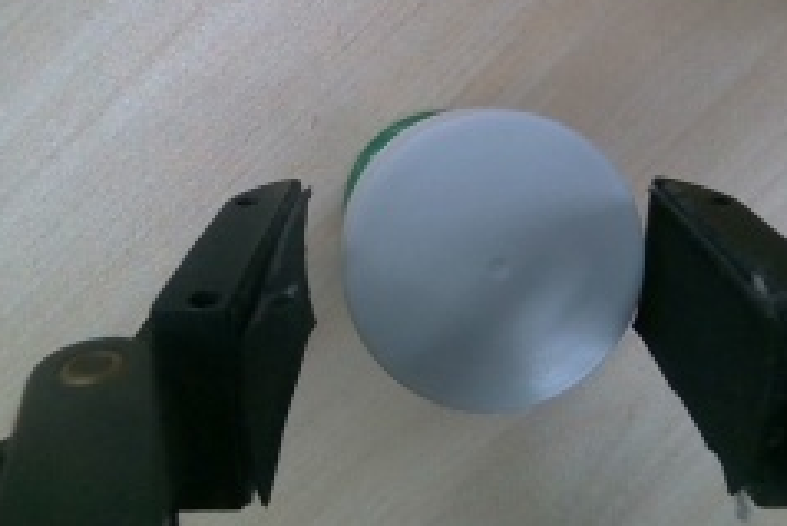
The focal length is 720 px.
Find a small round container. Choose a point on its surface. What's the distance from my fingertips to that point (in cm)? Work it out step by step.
Where the fingertips would meet: pixel (468, 236), depth: about 11.4 cm
Small round container: pixel (491, 216), depth: about 9.2 cm
Forward = object depth - fingertip depth = 9.2 - 11.4 = -2.2 cm
Right of the fingertips: about 0.1 cm
Down from the fingertips: about -0.4 cm
Distance = sqrt(forward^2 + right^2 + down^2) = sqrt((-2.2)^2 + 0.1^2 + (-0.4)^2) = 2.2 cm
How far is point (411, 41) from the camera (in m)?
0.144
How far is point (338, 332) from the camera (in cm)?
15.0
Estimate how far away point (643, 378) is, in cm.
15.8
